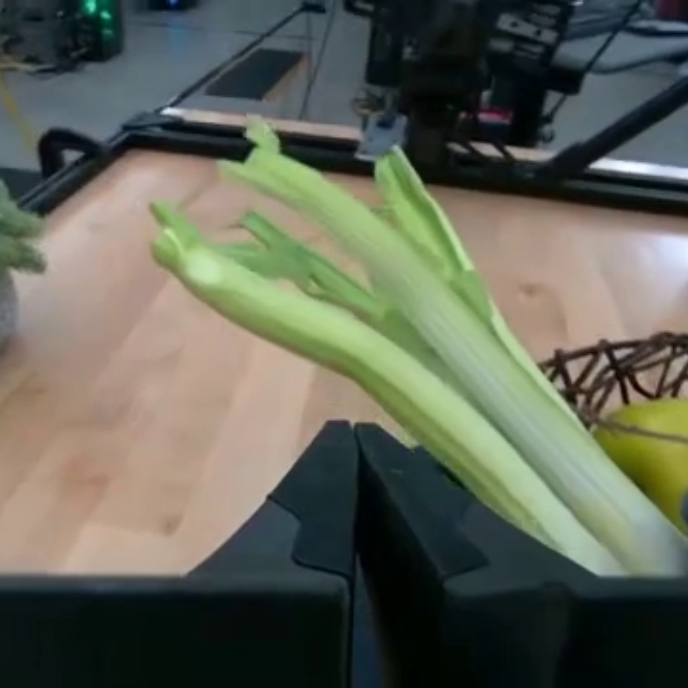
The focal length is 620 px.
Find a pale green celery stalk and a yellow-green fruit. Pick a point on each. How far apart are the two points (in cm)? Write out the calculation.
Pale green celery stalk: pixel (289, 318), depth ≈ 19.6 cm
Yellow-green fruit: pixel (667, 467), depth ≈ 24.3 cm
Gap in the image plane ≈ 15.9 cm
Depth gap = 24.3 - 19.6 = 4.7 cm
Distance = sqrt(gap in the image plane^2 + depth gap^2) = sqrt(15.9^2 + 4.7^2) = 16.6 cm
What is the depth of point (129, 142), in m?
0.759
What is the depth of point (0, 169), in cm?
290.2
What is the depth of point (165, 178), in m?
0.698
